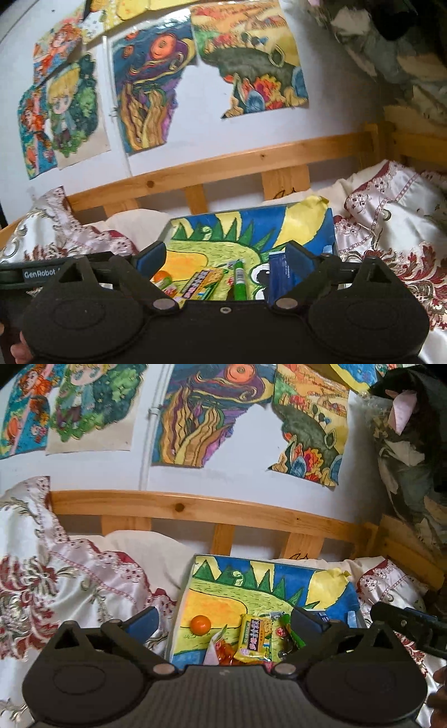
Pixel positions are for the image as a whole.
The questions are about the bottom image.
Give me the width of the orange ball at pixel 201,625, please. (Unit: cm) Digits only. 3
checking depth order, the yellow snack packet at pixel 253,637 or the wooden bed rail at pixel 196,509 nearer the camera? yellow snack packet
